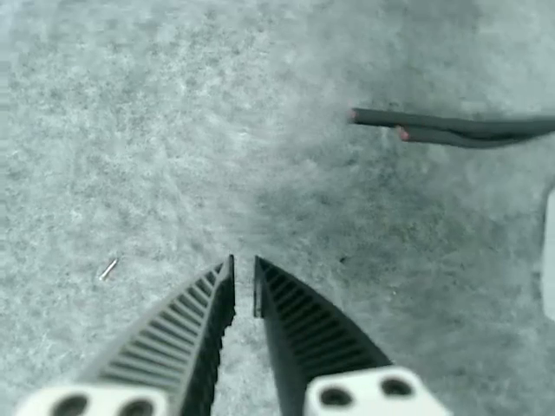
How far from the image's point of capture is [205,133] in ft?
0.41

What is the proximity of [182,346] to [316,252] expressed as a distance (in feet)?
0.18

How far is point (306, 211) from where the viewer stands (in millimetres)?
125

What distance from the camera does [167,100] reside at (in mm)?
126

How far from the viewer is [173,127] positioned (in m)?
0.13

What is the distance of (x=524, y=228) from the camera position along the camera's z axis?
0.12 meters

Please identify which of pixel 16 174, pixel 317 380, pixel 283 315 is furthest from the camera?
pixel 16 174

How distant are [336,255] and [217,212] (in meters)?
0.04

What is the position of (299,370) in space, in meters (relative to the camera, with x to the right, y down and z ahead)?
(0.006, 0.035, 0.084)

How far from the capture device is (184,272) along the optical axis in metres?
0.13

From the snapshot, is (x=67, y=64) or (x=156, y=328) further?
(x=67, y=64)

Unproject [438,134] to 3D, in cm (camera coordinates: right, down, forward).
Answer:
(5.1, -2.1, 11.9)

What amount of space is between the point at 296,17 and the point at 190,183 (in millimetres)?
61

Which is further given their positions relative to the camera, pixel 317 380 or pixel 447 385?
pixel 447 385

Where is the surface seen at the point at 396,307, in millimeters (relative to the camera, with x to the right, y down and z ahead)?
(42, 33, 129)

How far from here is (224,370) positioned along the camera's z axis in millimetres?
130

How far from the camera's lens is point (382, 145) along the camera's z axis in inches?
4.76

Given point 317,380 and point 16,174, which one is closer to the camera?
point 317,380

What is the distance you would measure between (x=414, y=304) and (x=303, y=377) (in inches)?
2.45

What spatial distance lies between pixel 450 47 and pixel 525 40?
21mm

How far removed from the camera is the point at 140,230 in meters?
0.13

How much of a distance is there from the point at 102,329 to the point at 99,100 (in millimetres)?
75

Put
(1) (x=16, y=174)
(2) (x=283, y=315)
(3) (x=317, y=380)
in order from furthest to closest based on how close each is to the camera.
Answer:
(1) (x=16, y=174) → (2) (x=283, y=315) → (3) (x=317, y=380)
